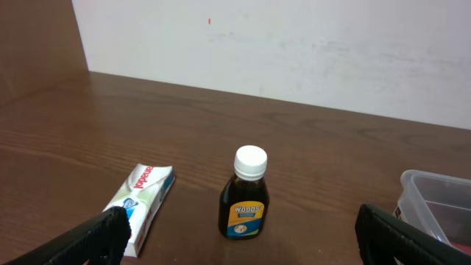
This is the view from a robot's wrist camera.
Would the part of the container seen at 434,202 be in the half of this photo touching the neighbouring image if the neighbour went on the left?
no
Compared with panning left, does panning the camera right carry more or less chance of the white toothpaste box seen at 141,193 blocking the middle of the view?
less
After spinning the image half a turn, is the container seen at 434,202 on the left-hand side?
yes
